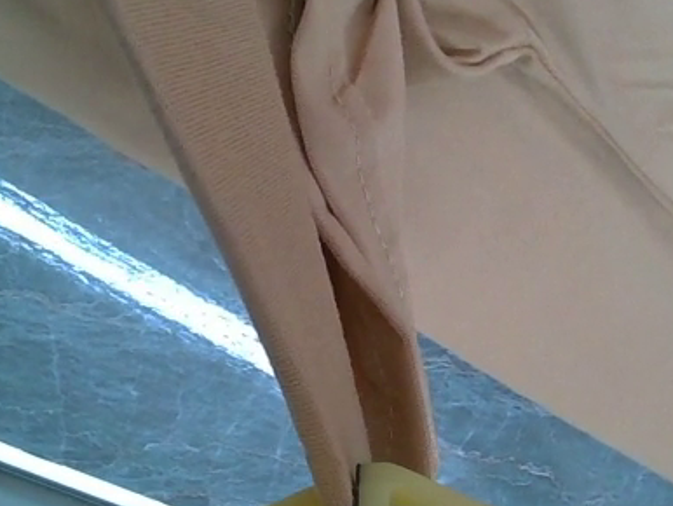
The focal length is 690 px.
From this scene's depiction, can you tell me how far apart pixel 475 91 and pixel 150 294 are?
0.100 metres

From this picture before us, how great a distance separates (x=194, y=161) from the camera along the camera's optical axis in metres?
0.084

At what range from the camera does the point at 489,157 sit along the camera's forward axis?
190mm

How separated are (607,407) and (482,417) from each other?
1.99 inches

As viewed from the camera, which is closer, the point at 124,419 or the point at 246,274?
the point at 246,274

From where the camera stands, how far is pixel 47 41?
5.86 inches

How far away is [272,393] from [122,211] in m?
0.070

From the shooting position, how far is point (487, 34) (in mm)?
175

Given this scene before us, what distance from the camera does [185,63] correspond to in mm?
85

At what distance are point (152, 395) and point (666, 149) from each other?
0.167 metres

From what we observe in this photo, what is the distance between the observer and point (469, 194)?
19.3 cm

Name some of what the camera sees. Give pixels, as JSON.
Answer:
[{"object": "orange cloth", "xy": [365, 355]}]

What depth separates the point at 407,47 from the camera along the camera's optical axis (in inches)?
6.65

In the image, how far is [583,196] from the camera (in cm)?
20.3

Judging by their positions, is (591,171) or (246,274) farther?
(591,171)

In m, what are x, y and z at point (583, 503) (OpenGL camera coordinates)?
(0.095, -0.097, -0.262)

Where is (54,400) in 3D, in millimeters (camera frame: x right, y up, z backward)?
(-75, -39, -184)

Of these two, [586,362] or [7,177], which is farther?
[586,362]
